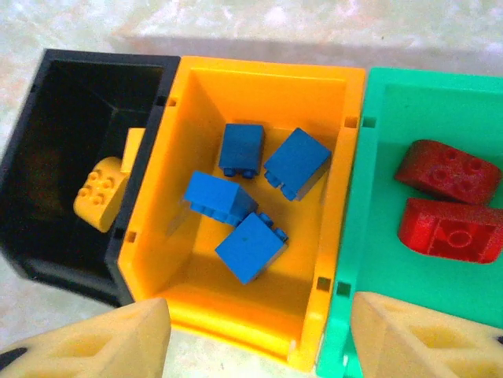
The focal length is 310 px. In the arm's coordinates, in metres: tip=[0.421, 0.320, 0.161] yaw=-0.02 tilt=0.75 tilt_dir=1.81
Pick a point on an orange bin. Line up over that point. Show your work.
Orange bin: pixel (273, 316)
Going straight down, the gripper lands at: (303, 290)
Gap right in the image ≈ -0.020 m
Gap up in the image ≈ -0.015 m
Image right, in the arm's axes = (cos(yaw), sin(yaw)) = (cos(-0.02), sin(-0.02)) = (1.000, -0.020)
Image up, in the arm's axes = (-sin(yaw), cos(yaw)) = (0.020, 1.000)
Move = gap right × image right + gap up × image up = -0.020 × (1.000, -0.020) + (-0.015) × (0.020, 1.000) = (-0.020, -0.015) m
Target = tip + move = (0.421, 0.320) + (-0.020, -0.015) = (0.401, 0.305) m
Length of the move = √((-0.020)² + (-0.015)²) = 0.025 m
Already lined up (within 0.02 m)? 0.025 ≥ 0.02, so no
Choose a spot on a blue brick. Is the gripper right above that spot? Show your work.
Blue brick: pixel (297, 164)
Going straight down, the gripper lands at: (303, 290)
Gap right in the image ≈ 0.004 m
Gap up in the image ≈ 0.086 m
Image right, in the arm's axes = (cos(yaw), sin(yaw)) = (cos(-0.02), sin(-0.02)) = (1.000, -0.020)
Image up, in the arm's axes = (-sin(yaw), cos(yaw)) = (0.020, 1.000)
Move = gap right × image right + gap up × image up = 0.004 × (1.000, -0.020) + 0.086 × (0.020, 1.000) = (0.006, 0.086) m
Target = tip + move = (0.421, 0.320) + (0.006, 0.086) = (0.427, 0.406) m
Length of the move = √(0.006² + 0.086²) = 0.086 m
Lined up (within 0.02 m)? 0.086 ≥ 0.02, so no
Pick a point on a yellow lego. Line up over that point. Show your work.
Yellow lego: pixel (97, 205)
Going straight down, the gripper lands at: (303, 290)
Gap right in the image ≈ -0.166 m
Gap up in the image ≈ 0.072 m
Image right, in the arm's axes = (cos(yaw), sin(yaw)) = (cos(-0.02), sin(-0.02)) = (1.000, -0.020)
Image up, in the arm's axes = (-sin(yaw), cos(yaw)) = (0.020, 1.000)
Move = gap right × image right + gap up × image up = -0.166 × (1.000, -0.020) + 0.072 × (0.020, 1.000) = (-0.165, 0.075) m
Target = tip + move = (0.421, 0.320) + (-0.165, 0.075) = (0.256, 0.395) m
Length of the move = √((-0.165)² + 0.075²) = 0.181 m
Already lined up (within 0.02 m)? 0.181 ≥ 0.02, so no
